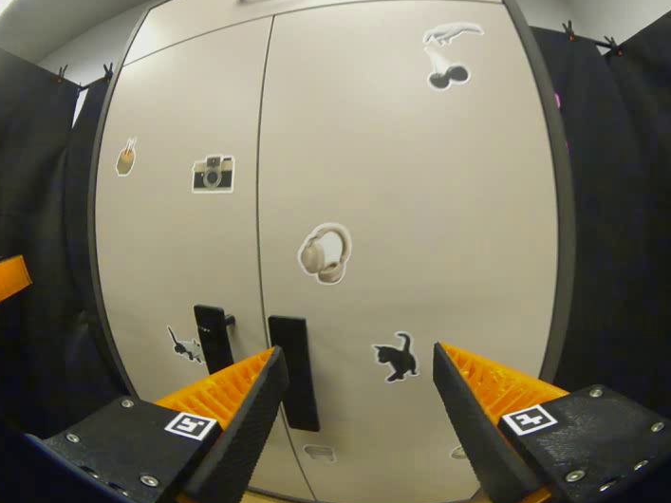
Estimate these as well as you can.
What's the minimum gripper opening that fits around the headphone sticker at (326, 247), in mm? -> Around 44 millimeters
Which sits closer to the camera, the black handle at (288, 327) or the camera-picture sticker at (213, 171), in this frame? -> The black handle
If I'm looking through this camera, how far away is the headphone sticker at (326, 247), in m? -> Around 0.255 meters
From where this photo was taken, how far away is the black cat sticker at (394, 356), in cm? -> Around 23.8 centimeters
